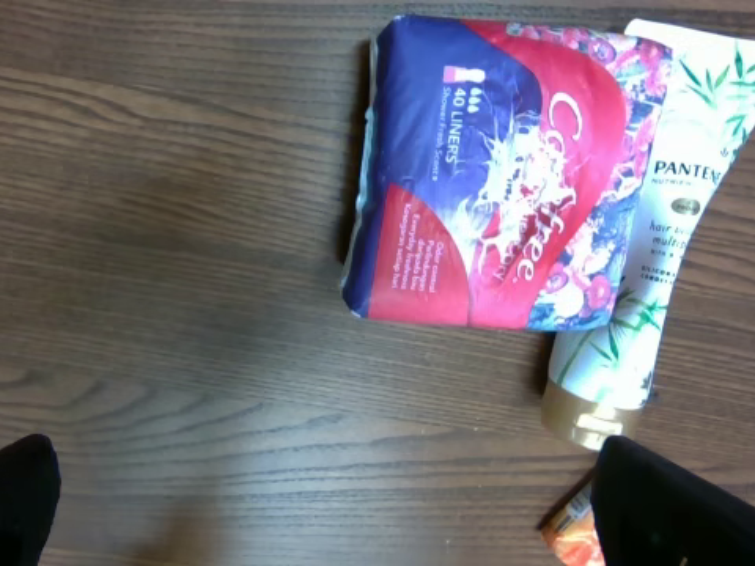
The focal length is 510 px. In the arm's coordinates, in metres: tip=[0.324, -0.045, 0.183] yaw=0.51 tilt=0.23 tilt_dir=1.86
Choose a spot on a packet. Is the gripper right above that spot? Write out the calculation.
Packet: at (515, 110)
Going straight down, the gripper lands at: (296, 264)
Error right in the picture ≈ 0.089 m
Error up in the picture ≈ 0.076 m
Picture right, in the arm's axes = (cos(yaw), sin(yaw)) = (cos(0.51), sin(0.51)) = (0.873, 0.488)
Picture up, in the arm's axes = (-sin(yaw), cos(yaw)) = (-0.488, 0.873)
Move = error right × picture right + error up × picture up = 0.089 × (0.873, 0.488) + 0.076 × (-0.488, 0.873) = (0.041, 0.110) m
Goal = tip + move = (0.324, -0.045) + (0.041, 0.110) = (0.365, 0.065) m
Length of the move = √(0.041² + 0.110²) = 0.117 m
Lined up (within 0.02 m)? 0.117 ≥ 0.02, so no
